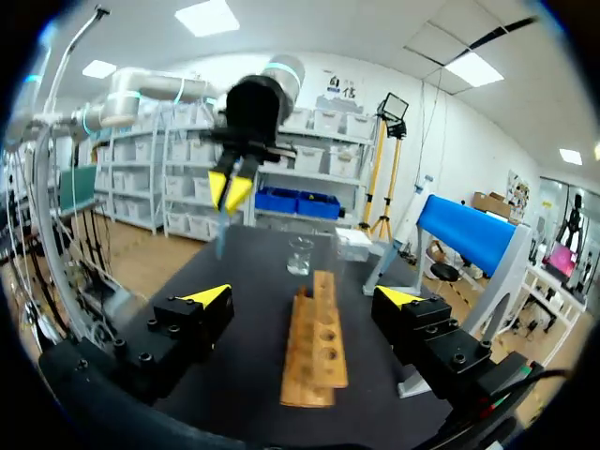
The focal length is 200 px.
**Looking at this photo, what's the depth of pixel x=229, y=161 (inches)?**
Roughly 8.6in.

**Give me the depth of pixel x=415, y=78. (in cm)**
I'd estimate 195.1cm.

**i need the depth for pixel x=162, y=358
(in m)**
That's 0.038m.

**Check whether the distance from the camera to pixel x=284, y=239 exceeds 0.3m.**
yes

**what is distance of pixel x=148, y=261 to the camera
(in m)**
The camera is 1.556m from pixel x=148, y=261.

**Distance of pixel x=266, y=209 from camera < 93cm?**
no

